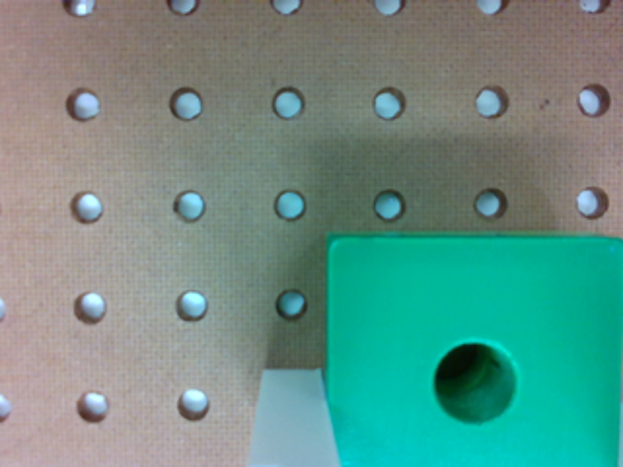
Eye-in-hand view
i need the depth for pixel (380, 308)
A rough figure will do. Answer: 47 mm
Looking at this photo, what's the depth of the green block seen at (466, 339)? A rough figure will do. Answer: 50 mm
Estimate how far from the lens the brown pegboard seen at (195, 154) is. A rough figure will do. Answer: 149 mm
